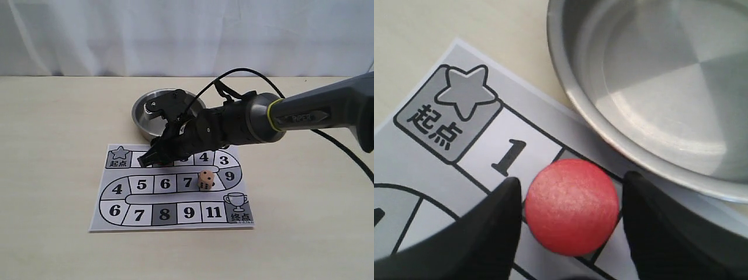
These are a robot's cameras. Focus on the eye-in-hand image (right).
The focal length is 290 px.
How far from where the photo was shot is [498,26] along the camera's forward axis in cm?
19.6

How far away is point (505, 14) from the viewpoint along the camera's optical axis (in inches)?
7.86

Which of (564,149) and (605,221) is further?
(564,149)

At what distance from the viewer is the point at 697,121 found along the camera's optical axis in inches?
6.55

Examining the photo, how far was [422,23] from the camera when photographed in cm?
19.9

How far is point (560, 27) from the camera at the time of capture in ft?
0.466

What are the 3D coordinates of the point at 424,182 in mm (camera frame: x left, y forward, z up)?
(77, 165, -30)

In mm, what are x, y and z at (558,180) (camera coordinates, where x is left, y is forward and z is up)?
(1, 108, -19)

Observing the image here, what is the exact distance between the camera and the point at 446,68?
187 mm

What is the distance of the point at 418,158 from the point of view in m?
0.169

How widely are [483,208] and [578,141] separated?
0.088m

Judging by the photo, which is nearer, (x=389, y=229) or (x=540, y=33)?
(x=389, y=229)

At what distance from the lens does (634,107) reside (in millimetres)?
171

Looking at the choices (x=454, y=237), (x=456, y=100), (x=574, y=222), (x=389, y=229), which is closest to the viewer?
(x=454, y=237)

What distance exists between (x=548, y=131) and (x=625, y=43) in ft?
0.247

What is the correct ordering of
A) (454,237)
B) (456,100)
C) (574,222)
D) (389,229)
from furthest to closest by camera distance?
(456,100), (389,229), (574,222), (454,237)

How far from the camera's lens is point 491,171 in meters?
0.165

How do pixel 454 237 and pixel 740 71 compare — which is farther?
pixel 740 71

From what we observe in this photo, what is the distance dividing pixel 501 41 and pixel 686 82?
0.120 meters

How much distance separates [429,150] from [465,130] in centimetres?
2.3

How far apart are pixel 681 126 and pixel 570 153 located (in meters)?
0.065

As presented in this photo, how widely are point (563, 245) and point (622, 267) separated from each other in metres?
0.060

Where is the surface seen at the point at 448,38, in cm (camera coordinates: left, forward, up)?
(7.5, 19.5, 6.1)
